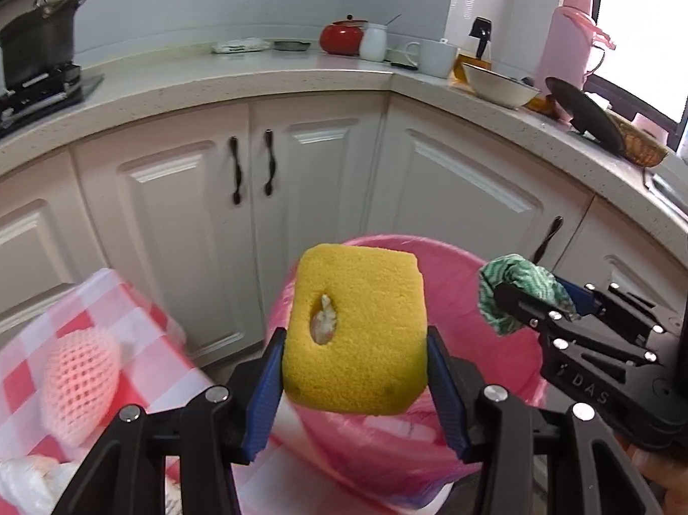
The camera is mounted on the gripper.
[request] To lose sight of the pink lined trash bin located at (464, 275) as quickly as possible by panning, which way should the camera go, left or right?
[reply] left
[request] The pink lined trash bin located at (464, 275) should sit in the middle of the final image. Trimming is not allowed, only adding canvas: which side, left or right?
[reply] right
